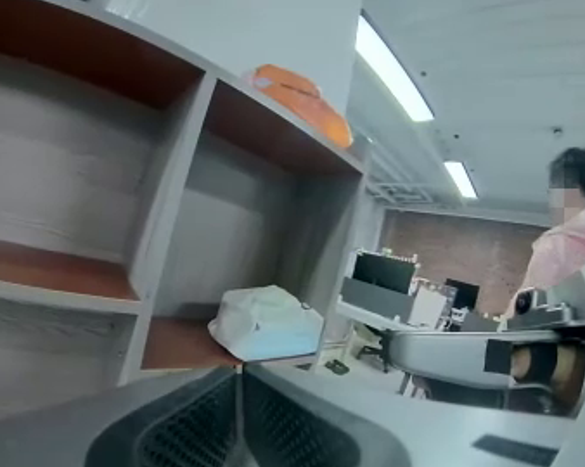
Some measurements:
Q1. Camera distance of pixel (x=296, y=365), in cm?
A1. 36 centimeters

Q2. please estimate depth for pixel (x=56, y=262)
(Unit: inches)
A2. 8 inches

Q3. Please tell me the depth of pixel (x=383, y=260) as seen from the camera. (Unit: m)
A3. 2.69 meters

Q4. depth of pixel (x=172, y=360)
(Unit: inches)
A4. 9 inches

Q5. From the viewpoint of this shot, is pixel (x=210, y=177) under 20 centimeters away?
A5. No

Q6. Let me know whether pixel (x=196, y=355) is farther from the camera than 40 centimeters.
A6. No

